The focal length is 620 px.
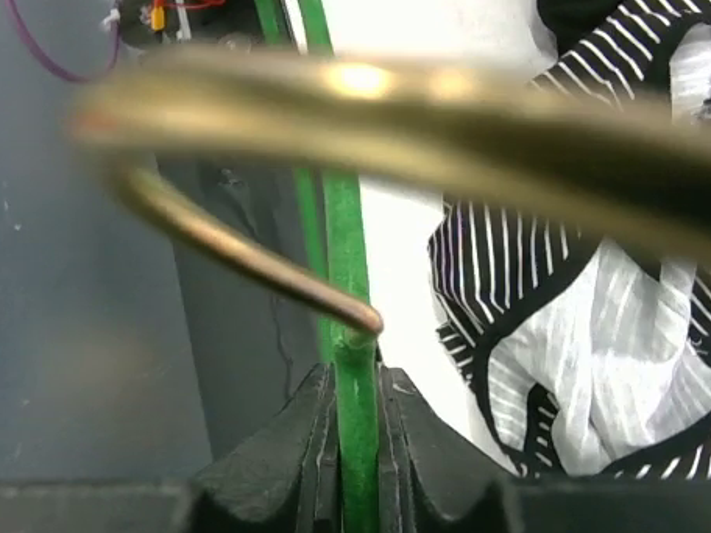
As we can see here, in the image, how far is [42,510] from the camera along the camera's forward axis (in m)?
0.03

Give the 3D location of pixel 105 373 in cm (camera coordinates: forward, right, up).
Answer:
(46.5, -19.0, -8.2)

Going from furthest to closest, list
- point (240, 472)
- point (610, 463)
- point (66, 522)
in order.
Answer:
point (610, 463), point (240, 472), point (66, 522)

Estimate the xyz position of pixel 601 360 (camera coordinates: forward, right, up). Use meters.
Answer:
(0.306, 0.124, -0.048)

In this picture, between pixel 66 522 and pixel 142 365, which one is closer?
pixel 66 522

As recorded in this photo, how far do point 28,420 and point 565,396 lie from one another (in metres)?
0.40

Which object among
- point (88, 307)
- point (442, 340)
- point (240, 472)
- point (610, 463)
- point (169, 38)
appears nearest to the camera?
point (240, 472)

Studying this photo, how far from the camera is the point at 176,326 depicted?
46.1 centimetres

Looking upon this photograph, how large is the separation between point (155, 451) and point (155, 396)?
3.9 cm

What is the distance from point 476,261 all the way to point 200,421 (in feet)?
0.76

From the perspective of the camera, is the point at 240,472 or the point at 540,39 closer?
the point at 240,472

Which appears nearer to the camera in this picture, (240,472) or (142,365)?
(240,472)

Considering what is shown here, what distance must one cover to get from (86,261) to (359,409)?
45.2 centimetres

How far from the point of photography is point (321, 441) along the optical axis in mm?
91

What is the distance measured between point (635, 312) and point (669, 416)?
5.5cm

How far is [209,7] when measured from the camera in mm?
523

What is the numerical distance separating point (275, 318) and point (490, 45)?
0.26 metres

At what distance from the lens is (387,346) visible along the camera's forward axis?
0.42 m

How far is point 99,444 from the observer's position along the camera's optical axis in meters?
0.45

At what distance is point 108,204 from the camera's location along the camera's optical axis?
0.50m

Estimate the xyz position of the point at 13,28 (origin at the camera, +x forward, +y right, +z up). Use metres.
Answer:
(0.579, -0.318, 0.221)

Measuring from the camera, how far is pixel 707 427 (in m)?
0.30

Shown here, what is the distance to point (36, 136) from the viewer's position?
21.26 inches
